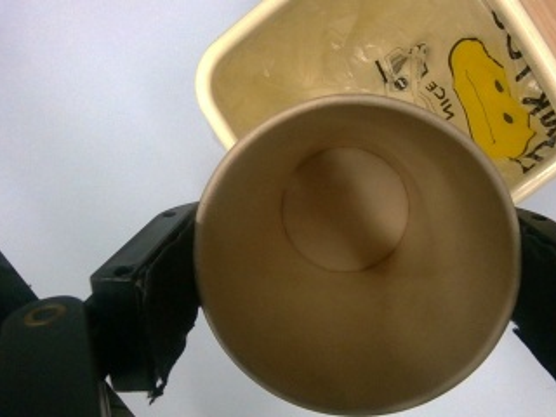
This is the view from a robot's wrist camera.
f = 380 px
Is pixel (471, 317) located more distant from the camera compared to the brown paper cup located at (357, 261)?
No
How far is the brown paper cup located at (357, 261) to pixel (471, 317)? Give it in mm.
79
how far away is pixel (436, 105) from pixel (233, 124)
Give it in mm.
180
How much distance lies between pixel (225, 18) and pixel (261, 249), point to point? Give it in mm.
276
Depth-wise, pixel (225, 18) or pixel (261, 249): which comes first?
pixel (261, 249)
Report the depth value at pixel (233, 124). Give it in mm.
208
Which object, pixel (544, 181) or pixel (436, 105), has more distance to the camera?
pixel (436, 105)
